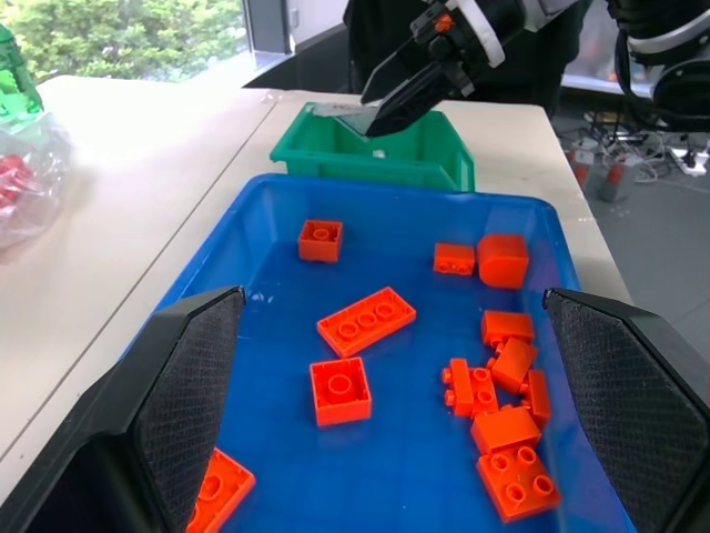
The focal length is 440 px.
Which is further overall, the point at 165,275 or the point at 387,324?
the point at 165,275

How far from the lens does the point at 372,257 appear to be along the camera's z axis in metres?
0.360

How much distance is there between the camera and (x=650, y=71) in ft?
1.011

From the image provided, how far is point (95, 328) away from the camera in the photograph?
12.29 inches

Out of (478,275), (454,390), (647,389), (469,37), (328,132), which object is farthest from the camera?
(328,132)

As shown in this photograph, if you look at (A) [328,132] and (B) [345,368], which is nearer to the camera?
(B) [345,368]

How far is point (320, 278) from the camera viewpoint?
0.340m

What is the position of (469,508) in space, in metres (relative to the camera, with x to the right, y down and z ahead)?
(0.057, 0.117, 0.214)

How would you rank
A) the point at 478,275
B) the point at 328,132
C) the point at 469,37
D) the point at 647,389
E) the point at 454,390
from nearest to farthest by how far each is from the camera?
1. the point at 647,389
2. the point at 454,390
3. the point at 469,37
4. the point at 478,275
5. the point at 328,132

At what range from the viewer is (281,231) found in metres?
0.372

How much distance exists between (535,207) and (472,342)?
0.117 m

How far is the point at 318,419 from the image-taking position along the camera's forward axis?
241 mm

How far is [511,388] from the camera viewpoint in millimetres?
257

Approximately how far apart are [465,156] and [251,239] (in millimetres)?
227

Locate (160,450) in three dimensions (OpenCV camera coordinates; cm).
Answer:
(-2.7, 2.5, 6.1)

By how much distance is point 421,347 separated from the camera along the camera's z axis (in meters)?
0.287

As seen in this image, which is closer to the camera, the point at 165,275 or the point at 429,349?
the point at 429,349

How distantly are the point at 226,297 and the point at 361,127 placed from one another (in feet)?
1.231

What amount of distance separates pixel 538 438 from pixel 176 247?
312mm

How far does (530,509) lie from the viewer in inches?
8.08

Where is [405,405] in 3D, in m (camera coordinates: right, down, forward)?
(0.030, 0.079, 0.255)

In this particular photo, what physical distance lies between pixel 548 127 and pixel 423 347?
482 millimetres

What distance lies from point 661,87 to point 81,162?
1.825 ft
